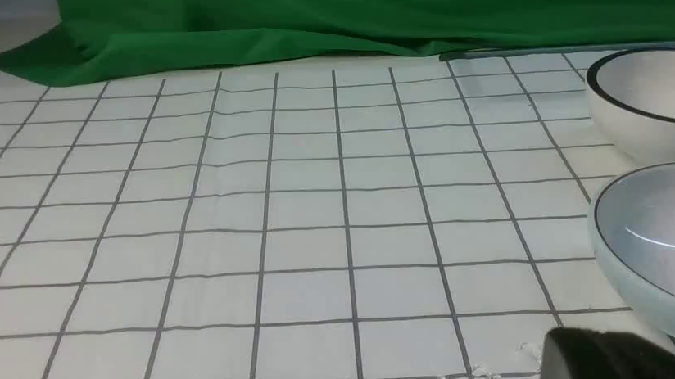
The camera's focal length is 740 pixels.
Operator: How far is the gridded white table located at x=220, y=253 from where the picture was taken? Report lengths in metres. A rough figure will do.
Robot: 0.41
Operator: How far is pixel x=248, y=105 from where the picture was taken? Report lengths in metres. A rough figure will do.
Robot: 0.57
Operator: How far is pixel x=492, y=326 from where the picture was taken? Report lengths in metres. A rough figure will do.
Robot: 0.35
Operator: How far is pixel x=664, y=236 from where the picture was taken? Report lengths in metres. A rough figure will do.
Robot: 0.40
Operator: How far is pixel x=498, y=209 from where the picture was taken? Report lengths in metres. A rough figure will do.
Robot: 0.43
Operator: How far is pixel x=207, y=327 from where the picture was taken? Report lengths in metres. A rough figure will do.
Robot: 0.36
